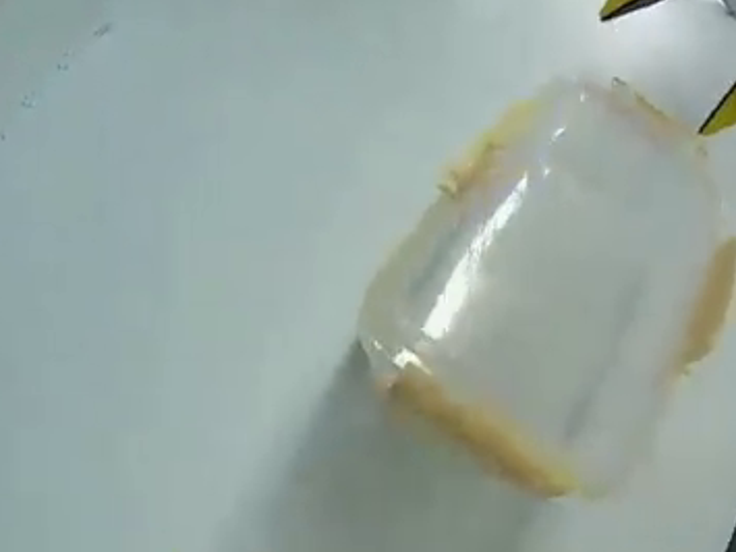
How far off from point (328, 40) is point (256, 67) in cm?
5.2

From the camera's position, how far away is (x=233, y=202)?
22.4 centimetres

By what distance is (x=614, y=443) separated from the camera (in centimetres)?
18.3

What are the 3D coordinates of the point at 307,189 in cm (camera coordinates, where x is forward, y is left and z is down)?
(22.7, 3.3, -4.6)

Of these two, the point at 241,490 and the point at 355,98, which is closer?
the point at 241,490

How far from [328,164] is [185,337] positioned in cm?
11.3

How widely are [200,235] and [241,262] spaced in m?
0.030

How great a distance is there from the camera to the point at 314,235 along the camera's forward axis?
21.7 centimetres

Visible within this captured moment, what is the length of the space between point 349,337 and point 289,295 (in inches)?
1.39

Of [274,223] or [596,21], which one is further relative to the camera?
[596,21]

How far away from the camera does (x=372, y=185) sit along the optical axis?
229 millimetres

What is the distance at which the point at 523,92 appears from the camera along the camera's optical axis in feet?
0.871

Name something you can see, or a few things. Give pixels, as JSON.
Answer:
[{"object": "closed clear plastic food container", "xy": [560, 304]}]

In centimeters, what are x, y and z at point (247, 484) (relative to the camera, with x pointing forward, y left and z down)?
(17.3, 5.7, 8.7)

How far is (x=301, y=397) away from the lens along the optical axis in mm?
188

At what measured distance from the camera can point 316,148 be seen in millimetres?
238

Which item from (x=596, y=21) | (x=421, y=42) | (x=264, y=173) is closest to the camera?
(x=264, y=173)

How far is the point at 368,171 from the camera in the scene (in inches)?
9.16
